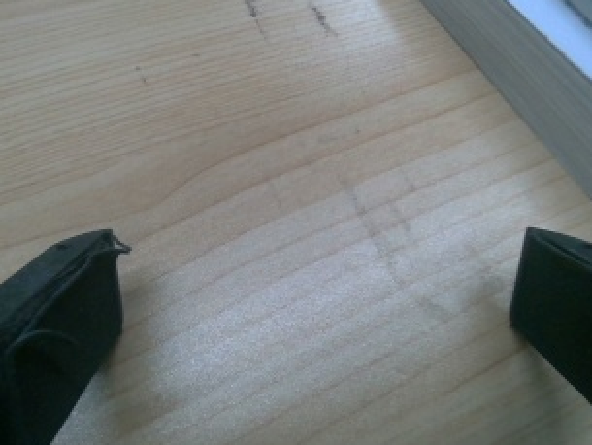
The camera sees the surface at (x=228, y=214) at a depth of 109 mm.
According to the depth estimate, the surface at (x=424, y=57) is 138 mm from the camera.
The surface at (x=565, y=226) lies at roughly 113 mm from the camera.
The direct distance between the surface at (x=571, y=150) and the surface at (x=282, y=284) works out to 86 mm.
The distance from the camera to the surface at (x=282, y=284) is 102 mm.
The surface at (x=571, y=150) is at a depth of 117 mm.
